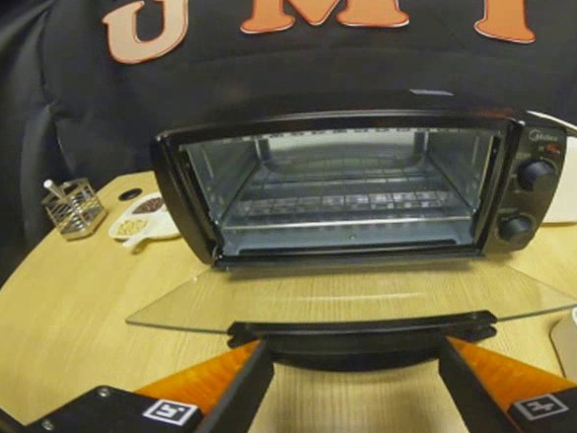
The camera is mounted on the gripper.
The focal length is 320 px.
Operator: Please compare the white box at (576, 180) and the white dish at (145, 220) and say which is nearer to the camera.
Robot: The white box
